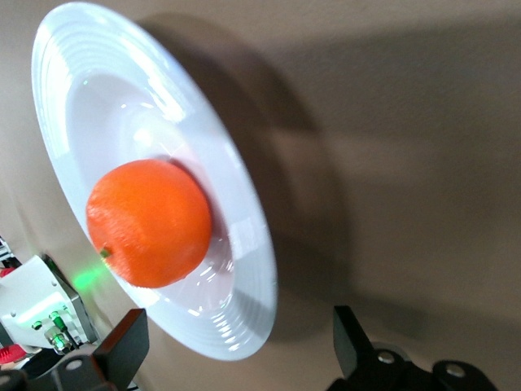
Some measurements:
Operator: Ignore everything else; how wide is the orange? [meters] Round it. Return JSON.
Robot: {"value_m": 0.07}
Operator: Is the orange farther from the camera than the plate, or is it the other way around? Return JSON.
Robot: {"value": "plate"}
